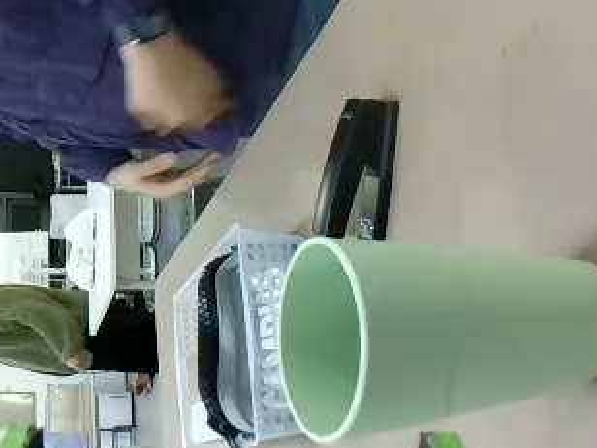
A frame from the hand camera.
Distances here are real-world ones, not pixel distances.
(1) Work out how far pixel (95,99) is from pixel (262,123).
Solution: 20.0 centimeters
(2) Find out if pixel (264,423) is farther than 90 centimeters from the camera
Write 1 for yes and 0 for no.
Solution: 0
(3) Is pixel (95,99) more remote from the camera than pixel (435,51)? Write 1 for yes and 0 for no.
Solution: 1
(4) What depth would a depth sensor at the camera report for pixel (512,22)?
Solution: 41.1 centimeters
